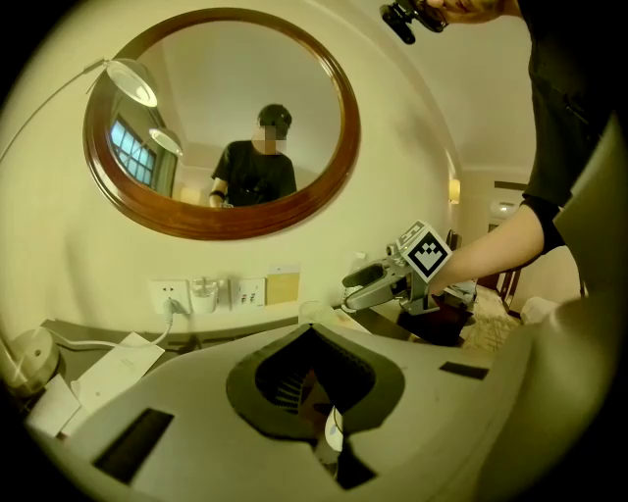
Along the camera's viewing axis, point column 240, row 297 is 35.3 cm out.
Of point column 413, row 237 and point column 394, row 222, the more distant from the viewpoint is point column 394, row 222.
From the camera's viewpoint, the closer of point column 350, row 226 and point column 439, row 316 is point column 350, row 226.
